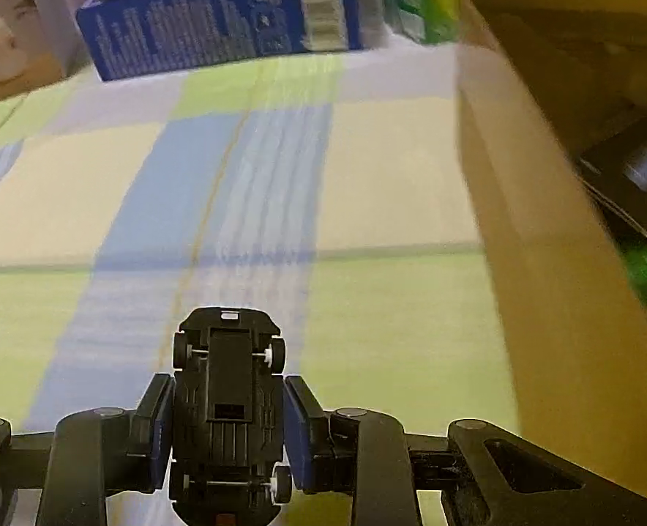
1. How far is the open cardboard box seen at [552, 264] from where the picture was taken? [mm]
around 171 mm
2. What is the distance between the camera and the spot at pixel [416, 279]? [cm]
around 30.1 cm
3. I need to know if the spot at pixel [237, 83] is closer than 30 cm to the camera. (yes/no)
no
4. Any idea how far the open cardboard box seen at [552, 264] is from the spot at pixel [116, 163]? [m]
around 0.349 m
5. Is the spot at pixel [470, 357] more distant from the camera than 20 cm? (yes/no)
yes
